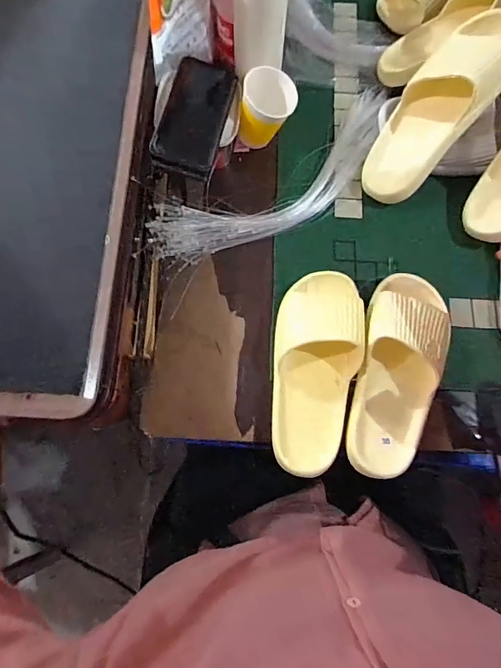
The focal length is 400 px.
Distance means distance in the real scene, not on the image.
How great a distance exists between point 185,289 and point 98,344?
155mm

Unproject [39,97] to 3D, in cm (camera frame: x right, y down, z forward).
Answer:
(-26.1, -29.2, 49.6)

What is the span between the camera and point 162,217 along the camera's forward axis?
0.517m

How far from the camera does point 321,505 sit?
53.8cm

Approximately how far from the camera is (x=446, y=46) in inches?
20.66

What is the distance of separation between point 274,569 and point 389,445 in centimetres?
18.8

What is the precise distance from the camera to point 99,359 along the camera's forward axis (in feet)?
1.347

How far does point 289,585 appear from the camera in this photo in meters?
0.340

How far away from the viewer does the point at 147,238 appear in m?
0.523

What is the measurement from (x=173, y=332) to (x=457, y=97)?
1.461ft

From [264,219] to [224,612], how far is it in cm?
44.1

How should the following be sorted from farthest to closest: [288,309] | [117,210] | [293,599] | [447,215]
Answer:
[447,215] > [288,309] > [117,210] > [293,599]

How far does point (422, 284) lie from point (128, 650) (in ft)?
1.560

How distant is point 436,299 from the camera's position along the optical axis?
1.670 ft

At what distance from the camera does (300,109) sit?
615 mm

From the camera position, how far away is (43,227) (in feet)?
1.512

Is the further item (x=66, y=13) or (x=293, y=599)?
(x=66, y=13)

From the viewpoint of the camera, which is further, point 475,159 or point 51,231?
point 475,159

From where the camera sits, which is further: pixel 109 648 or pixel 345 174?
pixel 345 174

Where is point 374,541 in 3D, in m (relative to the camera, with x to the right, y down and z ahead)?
(0.134, 0.224, 0.433)

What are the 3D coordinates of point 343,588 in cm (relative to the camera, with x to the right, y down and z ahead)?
(7.8, 21.1, 33.4)

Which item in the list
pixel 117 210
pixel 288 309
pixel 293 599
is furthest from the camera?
pixel 288 309

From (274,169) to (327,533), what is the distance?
1.586ft
